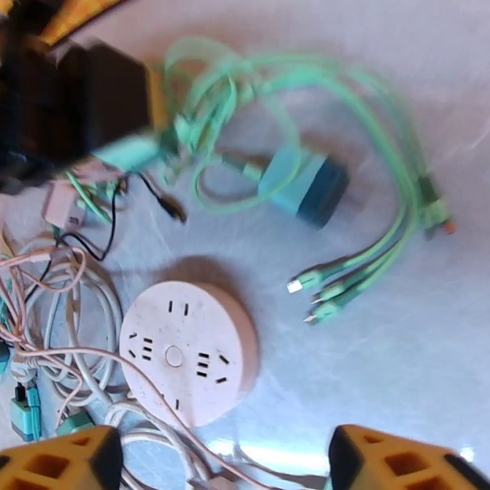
end effector tip to the teal adapter located at [305, 188] distance: 0.143 meters.
jaw tip to the socket located at [186, 351] distance: 0.131 meters.
